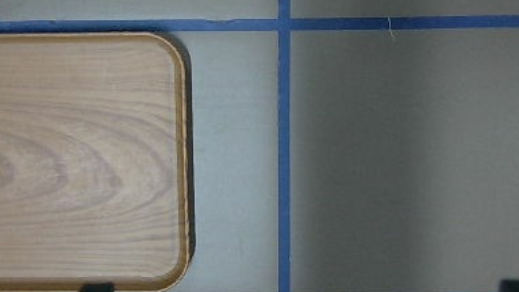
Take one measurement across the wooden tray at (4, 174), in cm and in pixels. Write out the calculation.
Real span ~ 22.3 cm
Edges: (3, 36), (6, 290)
Span in pixels = sqrt((6 - 3)**2 + (290 - 36)**2) = 254 px
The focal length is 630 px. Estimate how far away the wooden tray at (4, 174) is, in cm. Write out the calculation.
Depth = focal length * real span / span in pixels = 630 * 22.3 / 254 = 55.3 cm
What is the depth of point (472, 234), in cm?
53.8
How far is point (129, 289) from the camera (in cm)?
54.4
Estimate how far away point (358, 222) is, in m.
0.538
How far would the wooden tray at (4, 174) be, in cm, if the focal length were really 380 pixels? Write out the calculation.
Depth = focal length * real span / span in pixels = 380 * 22.3 / 254 = 33.4 cm
